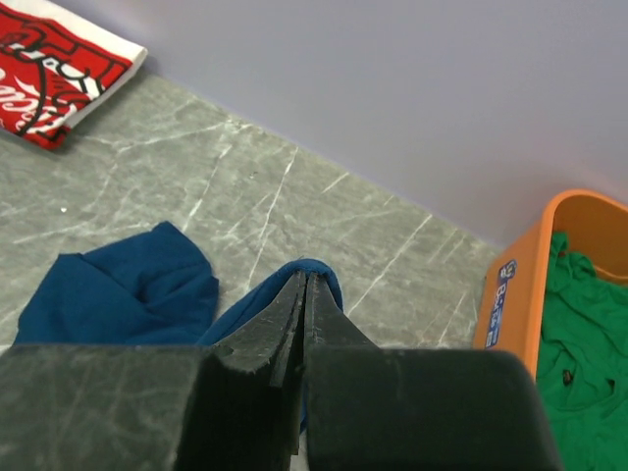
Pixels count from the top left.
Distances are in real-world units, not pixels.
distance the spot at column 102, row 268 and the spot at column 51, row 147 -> ~8.1 in
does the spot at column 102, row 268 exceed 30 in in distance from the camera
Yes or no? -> no
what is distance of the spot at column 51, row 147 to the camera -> ~20.3 in
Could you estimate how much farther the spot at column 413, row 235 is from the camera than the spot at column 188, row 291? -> ~5.7 in
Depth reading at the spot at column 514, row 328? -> ~15.8 in
